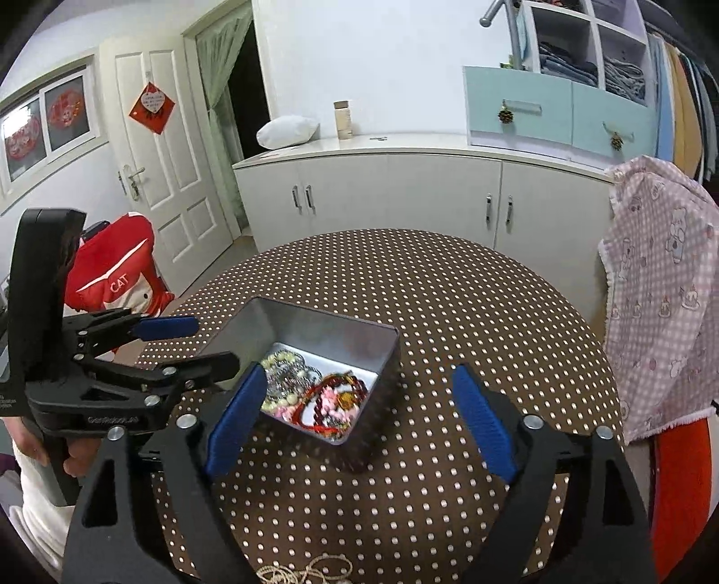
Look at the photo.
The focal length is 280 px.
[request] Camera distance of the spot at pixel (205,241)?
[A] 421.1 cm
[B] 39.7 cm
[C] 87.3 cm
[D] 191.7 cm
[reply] D
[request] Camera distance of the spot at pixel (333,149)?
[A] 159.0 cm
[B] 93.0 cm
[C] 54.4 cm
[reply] B
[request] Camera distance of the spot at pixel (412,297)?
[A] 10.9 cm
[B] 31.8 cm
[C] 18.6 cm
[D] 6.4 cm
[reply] B
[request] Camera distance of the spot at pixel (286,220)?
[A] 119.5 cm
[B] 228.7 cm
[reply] A
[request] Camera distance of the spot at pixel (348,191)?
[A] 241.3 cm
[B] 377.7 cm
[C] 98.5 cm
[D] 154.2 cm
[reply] C
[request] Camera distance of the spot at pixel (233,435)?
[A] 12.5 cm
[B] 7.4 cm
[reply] B
